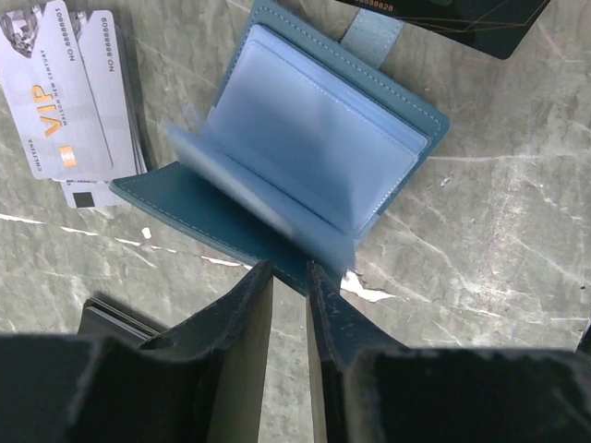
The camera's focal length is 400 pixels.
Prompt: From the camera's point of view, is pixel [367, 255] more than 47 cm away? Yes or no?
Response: No.

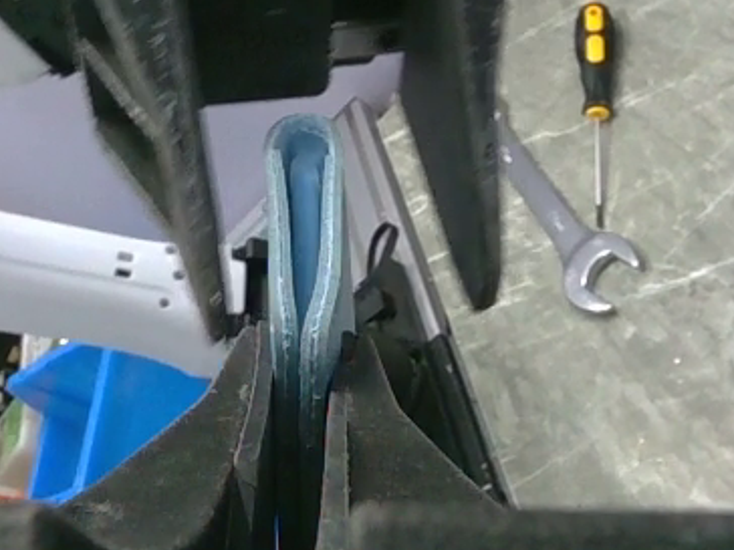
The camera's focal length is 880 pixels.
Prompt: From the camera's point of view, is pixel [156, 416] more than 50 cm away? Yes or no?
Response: Yes.

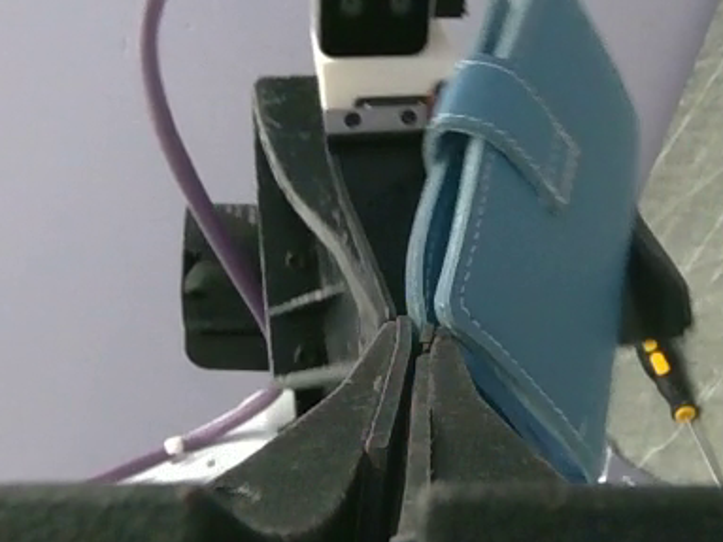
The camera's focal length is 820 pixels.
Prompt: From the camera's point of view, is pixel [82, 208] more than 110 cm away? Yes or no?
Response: No.

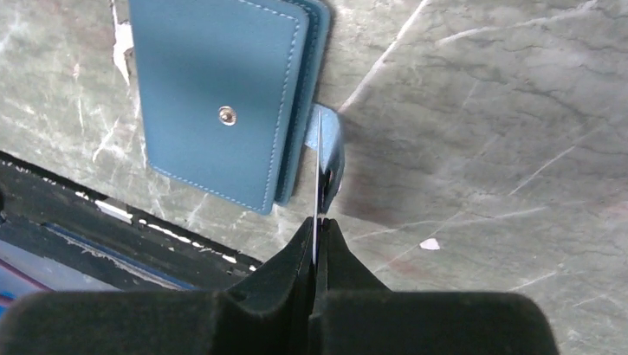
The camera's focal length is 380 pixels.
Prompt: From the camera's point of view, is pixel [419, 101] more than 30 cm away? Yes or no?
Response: No.

